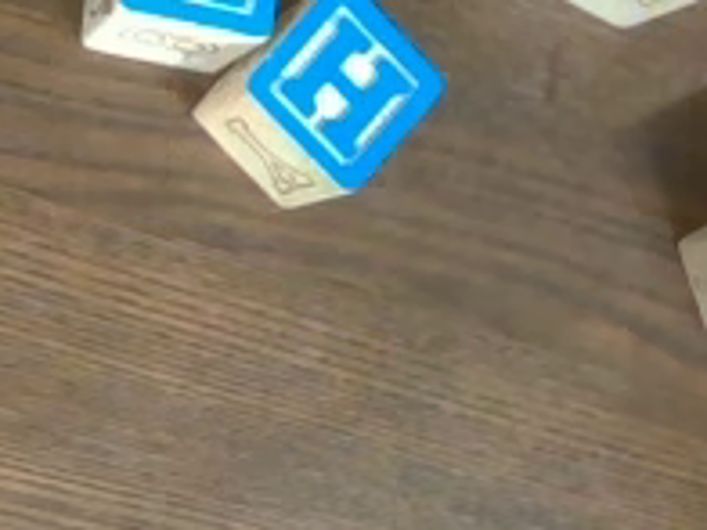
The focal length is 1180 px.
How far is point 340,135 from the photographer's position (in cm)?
23.4

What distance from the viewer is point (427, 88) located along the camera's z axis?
0.243 m

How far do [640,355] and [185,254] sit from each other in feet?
0.374

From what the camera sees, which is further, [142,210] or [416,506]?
[416,506]

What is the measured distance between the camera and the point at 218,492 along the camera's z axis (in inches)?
9.89

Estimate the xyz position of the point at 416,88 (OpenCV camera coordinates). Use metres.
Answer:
(0.011, -0.034, 0.242)

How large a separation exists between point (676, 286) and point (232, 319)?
0.364 ft

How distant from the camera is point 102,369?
24.2cm

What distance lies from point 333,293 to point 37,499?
7.9 centimetres

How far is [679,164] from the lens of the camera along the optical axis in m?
0.306

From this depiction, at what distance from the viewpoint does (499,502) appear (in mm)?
281

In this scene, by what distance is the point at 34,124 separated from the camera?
0.238m

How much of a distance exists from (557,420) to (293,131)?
0.337 feet

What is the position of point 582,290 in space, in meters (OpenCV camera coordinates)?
(0.051, 0.007, 0.293)

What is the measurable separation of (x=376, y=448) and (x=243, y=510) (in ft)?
0.111

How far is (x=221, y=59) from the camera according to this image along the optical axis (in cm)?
24.1

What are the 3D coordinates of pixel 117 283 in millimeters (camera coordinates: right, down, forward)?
(-49, 3, 245)

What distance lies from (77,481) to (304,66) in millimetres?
94

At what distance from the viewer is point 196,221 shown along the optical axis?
253 millimetres
